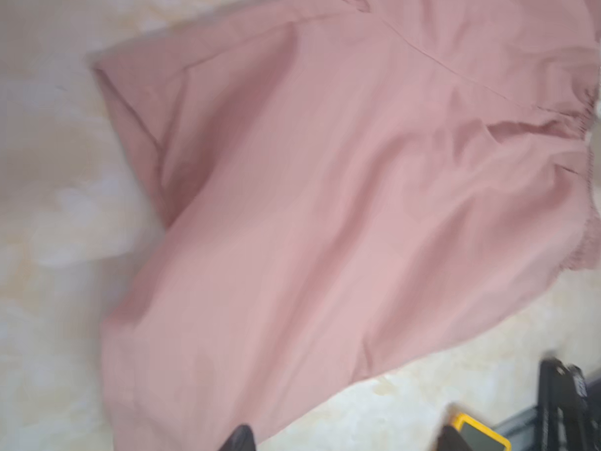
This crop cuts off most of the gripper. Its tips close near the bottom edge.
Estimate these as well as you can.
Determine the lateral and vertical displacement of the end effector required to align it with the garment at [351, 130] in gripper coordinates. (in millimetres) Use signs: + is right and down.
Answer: 9, -49
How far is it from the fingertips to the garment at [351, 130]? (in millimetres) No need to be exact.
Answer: 246
